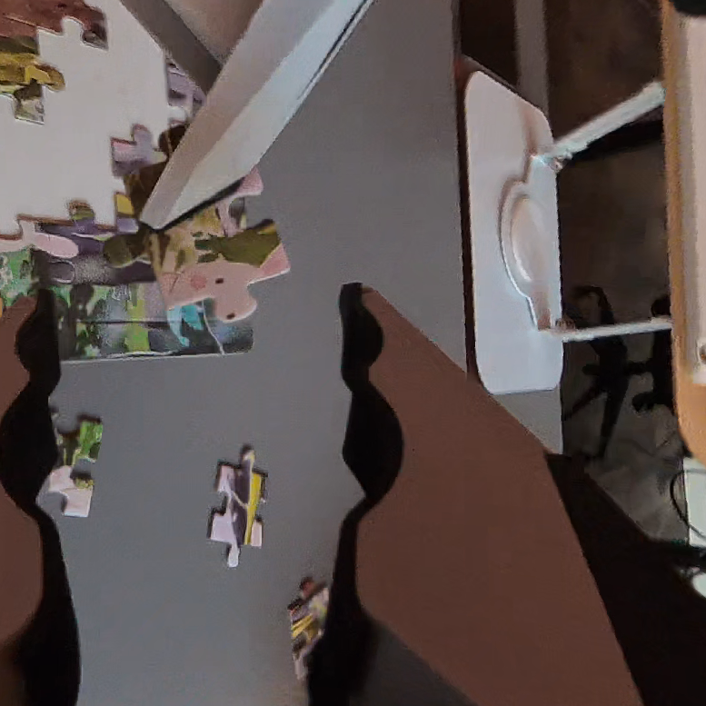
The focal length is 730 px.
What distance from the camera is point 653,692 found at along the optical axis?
71 millimetres

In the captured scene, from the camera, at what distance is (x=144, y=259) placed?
27.6 centimetres

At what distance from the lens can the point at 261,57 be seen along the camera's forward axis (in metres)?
0.15

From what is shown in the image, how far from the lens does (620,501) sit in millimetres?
3258

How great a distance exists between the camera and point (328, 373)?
1.246 ft

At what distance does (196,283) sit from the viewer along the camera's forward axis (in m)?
0.31

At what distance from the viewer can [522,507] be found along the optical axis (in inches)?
3.54
